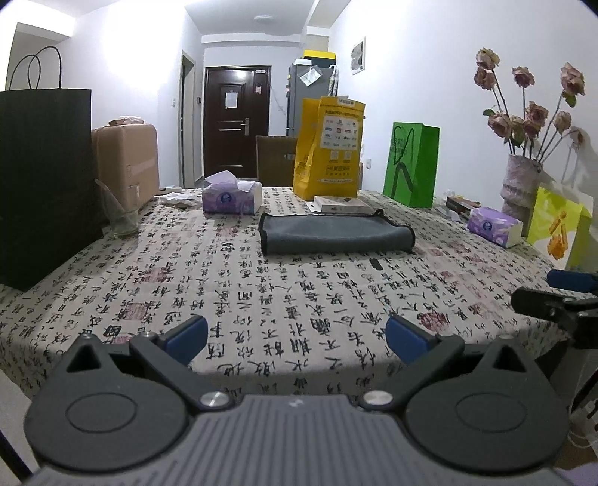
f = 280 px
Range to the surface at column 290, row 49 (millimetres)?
3907 mm

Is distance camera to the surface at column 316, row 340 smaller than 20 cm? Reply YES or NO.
NO

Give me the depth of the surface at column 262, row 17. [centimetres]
290.9 cm

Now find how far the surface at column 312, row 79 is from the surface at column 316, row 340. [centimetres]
330.9 cm

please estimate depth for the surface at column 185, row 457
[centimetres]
3.8 cm

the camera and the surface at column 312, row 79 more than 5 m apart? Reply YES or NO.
NO

